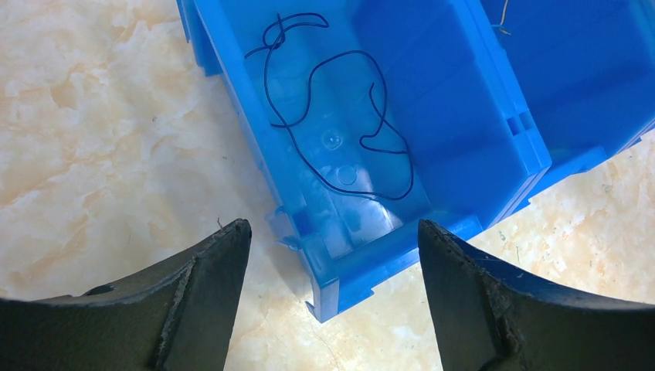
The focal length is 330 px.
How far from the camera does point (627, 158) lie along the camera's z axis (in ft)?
1.262

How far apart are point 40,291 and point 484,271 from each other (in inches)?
10.72

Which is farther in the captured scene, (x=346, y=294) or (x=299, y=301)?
(x=299, y=301)

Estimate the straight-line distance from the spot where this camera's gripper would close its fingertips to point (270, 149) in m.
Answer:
0.047

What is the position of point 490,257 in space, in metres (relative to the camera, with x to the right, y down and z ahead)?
(0.047, 0.022, 0.100)

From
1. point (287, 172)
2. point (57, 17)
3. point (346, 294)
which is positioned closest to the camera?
point (287, 172)

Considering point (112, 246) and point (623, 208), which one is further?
point (623, 208)

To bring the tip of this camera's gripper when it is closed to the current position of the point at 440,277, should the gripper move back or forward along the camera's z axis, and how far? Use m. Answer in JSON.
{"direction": "back", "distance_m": 0.032}

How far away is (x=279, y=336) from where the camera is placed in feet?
0.842

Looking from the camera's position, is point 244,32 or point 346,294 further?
point 244,32

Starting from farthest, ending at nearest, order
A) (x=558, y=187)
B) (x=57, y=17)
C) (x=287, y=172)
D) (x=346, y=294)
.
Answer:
(x=558, y=187), (x=57, y=17), (x=346, y=294), (x=287, y=172)

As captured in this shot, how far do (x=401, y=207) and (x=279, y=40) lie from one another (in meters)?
0.176

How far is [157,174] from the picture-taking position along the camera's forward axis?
24.7cm

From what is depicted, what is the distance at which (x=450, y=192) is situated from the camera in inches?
10.55

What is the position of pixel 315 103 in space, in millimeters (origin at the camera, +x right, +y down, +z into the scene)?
(-15, -69, 282)

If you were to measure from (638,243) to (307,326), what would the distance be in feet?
1.262

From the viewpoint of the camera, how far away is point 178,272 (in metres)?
0.088

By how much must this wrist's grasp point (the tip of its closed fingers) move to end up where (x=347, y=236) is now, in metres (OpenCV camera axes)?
(0.012, 0.023, 0.127)

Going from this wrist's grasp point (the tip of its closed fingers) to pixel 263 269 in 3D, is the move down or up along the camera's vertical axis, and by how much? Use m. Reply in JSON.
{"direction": "down", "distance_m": 0.046}

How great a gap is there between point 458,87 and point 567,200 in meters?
0.228

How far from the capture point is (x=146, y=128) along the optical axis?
248 millimetres

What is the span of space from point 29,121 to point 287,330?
0.777 ft

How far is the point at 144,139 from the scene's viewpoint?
0.810 feet

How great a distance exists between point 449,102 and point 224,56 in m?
0.152

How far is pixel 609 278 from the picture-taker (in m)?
0.355

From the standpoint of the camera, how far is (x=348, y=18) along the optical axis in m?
0.295

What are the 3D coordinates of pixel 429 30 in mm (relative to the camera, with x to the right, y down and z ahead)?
(64, -104, 223)
